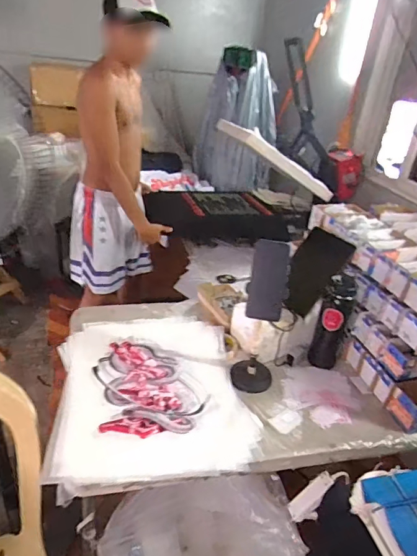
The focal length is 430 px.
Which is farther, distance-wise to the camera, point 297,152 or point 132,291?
point 132,291

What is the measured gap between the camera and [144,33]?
4.780ft

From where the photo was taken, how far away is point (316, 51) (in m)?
2.544

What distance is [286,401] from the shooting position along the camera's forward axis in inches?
41.98

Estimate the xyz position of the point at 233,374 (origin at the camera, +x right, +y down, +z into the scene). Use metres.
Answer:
(0.064, 0.247, 1.099)

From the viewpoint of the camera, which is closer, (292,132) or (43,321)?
(292,132)

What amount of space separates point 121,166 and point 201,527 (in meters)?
1.257

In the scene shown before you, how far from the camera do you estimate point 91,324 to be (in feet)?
4.003

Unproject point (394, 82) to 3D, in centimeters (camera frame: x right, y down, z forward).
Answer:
(83.3, -87.5, 192.0)

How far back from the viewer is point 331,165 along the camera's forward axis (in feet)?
6.866

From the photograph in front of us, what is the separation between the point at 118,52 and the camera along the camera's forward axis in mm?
1473

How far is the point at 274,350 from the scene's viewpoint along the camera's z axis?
115.6cm

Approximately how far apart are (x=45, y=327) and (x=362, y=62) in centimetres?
233.6

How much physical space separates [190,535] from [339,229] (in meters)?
0.967

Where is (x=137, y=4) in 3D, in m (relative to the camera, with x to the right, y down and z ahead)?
(-0.242, -0.930, 1.461)

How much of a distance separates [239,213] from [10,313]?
61.44 inches

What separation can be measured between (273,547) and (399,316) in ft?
2.129

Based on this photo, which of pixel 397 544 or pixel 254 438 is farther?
pixel 254 438

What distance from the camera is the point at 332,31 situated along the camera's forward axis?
2370 mm

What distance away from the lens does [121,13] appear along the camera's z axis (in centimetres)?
140.6

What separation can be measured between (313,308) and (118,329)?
1.773ft

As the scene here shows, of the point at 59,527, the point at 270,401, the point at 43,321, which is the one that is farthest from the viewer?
the point at 43,321

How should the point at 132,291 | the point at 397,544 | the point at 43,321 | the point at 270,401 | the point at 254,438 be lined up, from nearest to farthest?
the point at 397,544
the point at 254,438
the point at 270,401
the point at 132,291
the point at 43,321
